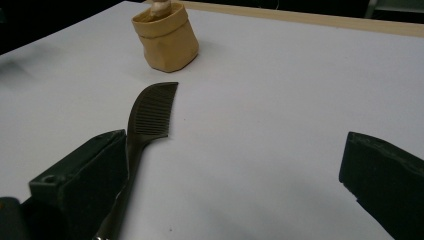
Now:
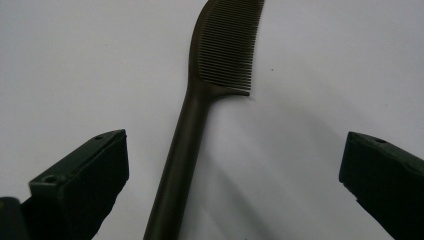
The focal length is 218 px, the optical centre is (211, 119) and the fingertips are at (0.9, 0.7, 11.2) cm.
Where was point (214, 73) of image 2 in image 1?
[144, 128]
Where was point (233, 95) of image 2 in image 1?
[158, 139]
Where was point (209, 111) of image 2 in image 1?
[143, 152]
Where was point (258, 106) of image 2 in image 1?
[176, 142]
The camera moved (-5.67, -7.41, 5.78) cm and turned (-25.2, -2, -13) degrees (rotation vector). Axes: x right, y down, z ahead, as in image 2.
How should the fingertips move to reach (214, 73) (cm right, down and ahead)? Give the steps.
Same point in image 1: (144, 128)
Lens distortion: small
Without the rotation = (144, 128) rotated by (25.2, 2, 13) degrees = (157, 12)
Parallax in y = 12 - 73 = -61 px
Pixels from centre = 12 - 119 = -107 px
Depth = (focal length * move down - pixels from centre * move ahead) / parallax = (218 * (-7.41) - (-107) * 5.78) / (-61) = (-1615.38 - (-618.46)) / (-61) = -996.92 / (-61) = 16.3 cm
Right of the camera = (x - centre x) * depth / focal length = (214 - 211) * 16.3 / 218 = 0.2 cm
Down from the camera = (y - centre y) * depth / focal length = (73 - 119) * 16.3 / 218 = -3.4 cm
Offset = (right, down, depth) - fingertips = (0.2, -3.4, 16.3) - (0.9, 0.7, 11.2) = (-0.7, -4.1, 5.1) cm
Between the fingers? no
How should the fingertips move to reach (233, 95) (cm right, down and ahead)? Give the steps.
Same point in image 1: (158, 139)
Lens distortion: small
Without the rotation = (158, 139) rotated by (25.2, 2, 13) degrees = (171, 28)
Parallax in y = 28 - 95 = -67 px
Pixels from centre = 28 - 119 = -91 px
Depth = (focal length * move down - pixels from centre * move ahead) / parallax = (218 * (-7.41) - (-91) * 5.78) / (-67) = (-1615.38 - (-525.98)) / (-67) = -1089.4 / (-67) = 16.3 cm
Right of the camera = (x - centre x) * depth / focal length = (233 - 211) * 16.3 / 218 = 1.6 cm
Down from the camera = (y - centre y) * depth / focal length = (95 - 119) * 16.3 / 218 = -1.8 cm
Offset = (right, down, depth) - fingertips = (1.6, -1.8, 16.3) - (0.9, 0.7, 11.2) = (0.7, -2.5, 5.1) cm
Between the fingers? no
